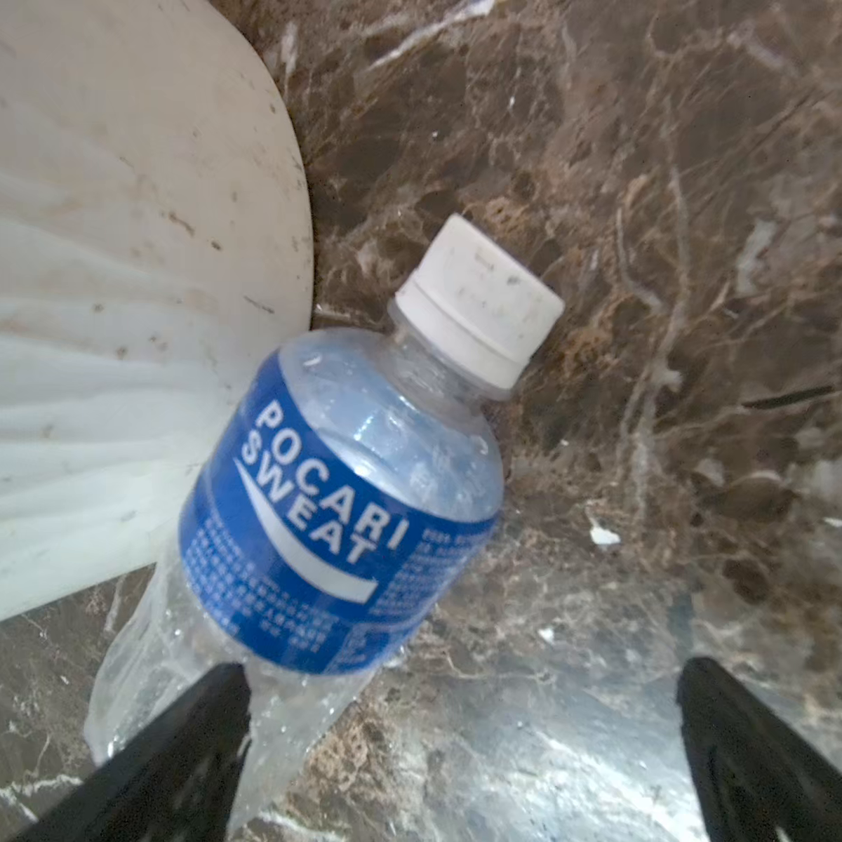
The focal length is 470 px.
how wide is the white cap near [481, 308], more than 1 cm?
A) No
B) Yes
B)
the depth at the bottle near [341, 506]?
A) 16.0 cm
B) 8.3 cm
B)
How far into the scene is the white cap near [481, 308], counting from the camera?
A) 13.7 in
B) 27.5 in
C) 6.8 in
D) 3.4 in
D)
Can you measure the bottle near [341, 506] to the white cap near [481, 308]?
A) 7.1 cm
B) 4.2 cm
B)
